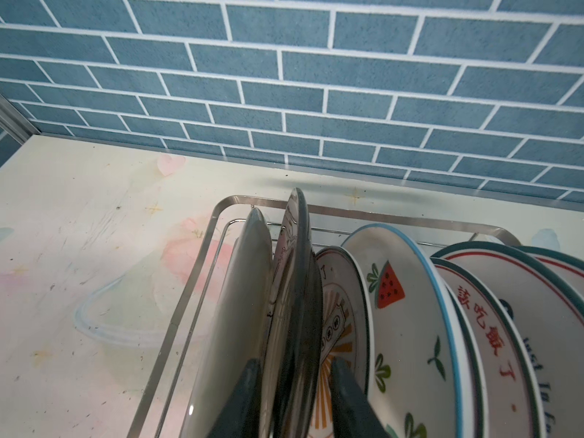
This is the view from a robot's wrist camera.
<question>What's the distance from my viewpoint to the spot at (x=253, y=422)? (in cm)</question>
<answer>Estimated at 7.2 centimetres.</answer>
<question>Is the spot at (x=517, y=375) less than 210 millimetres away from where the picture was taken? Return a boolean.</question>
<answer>True</answer>
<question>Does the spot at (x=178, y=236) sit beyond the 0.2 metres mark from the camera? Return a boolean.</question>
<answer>True</answer>
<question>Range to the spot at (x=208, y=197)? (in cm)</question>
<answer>It's 41.8 centimetres away.</answer>
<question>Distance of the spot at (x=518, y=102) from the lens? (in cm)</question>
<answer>About 31.1 centimetres from the camera.</answer>
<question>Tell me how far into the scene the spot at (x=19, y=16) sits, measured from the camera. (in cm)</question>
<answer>The depth is 35.4 centimetres.</answer>
